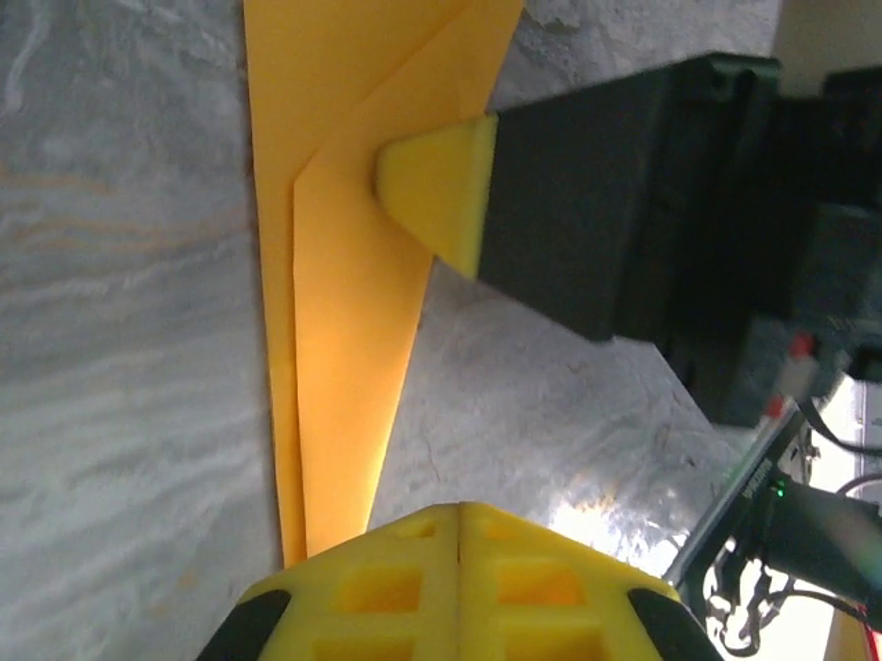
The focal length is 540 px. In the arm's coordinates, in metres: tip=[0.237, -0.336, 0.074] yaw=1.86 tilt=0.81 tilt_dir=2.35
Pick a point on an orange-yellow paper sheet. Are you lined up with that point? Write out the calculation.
Orange-yellow paper sheet: at (350, 76)
Going straight down, the gripper lands at: (298, 454)
Error right in the picture: about 0.016 m
Error up in the picture: about 0.094 m
Picture right, in the arm's axes = (cos(yaw), sin(yaw)) = (cos(1.86), sin(1.86)) = (-0.285, 0.958)
Picture up, in the arm's axes = (-sin(yaw), cos(yaw)) = (-0.958, -0.285)
Move = error right * picture right + error up * picture up = 0.016 * (-0.285, 0.958) + 0.094 * (-0.958, -0.285) = (-0.095, -0.011) m
Target = tip + move = (0.237, -0.336) + (-0.095, -0.011) = (0.142, -0.347) m
Distance to move = sqrt((-0.095)^2 + (-0.011)^2) = 0.096 m
Lined up (within 0.02 m)? 0.096 >= 0.02, so no
